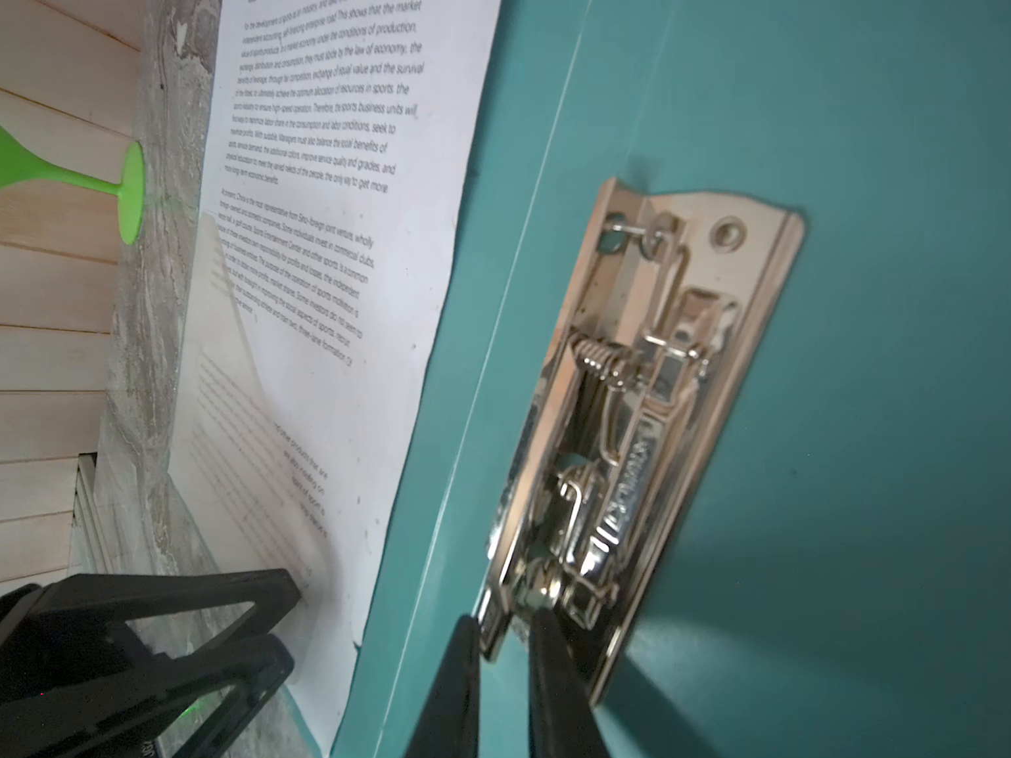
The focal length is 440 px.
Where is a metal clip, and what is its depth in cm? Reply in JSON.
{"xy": [666, 307], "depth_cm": 8.4}
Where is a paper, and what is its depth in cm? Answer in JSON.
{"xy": [347, 86], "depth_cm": 15.4}
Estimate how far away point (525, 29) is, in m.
0.106
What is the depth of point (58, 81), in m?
0.368
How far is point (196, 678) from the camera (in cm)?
13.0
